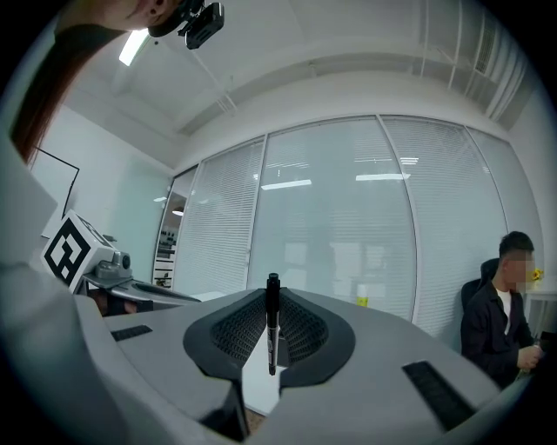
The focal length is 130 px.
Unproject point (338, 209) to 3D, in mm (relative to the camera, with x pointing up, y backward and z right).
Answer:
(80, -785, 372)

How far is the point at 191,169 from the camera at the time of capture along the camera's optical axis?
1758 mm

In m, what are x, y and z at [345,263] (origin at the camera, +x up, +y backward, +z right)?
(-0.237, -0.690, 0.384)

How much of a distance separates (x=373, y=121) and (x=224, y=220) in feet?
5.271

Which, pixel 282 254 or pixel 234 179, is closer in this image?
pixel 282 254

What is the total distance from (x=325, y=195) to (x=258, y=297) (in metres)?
0.852

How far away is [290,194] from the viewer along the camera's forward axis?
945 millimetres

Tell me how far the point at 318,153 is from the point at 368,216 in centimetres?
60.9

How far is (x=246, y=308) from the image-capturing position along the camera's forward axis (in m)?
0.078

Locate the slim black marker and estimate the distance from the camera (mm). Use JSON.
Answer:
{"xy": [272, 328], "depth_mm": 100}

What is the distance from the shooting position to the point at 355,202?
75.1cm

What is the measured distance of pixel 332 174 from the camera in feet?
2.816

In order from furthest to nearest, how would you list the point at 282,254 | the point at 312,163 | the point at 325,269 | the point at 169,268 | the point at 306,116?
the point at 169,268 > the point at 306,116 > the point at 312,163 > the point at 282,254 > the point at 325,269

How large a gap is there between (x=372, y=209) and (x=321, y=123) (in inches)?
35.88

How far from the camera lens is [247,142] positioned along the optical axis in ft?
4.324

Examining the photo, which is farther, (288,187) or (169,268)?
(169,268)

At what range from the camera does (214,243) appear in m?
1.109

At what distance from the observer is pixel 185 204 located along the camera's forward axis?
4.864 feet
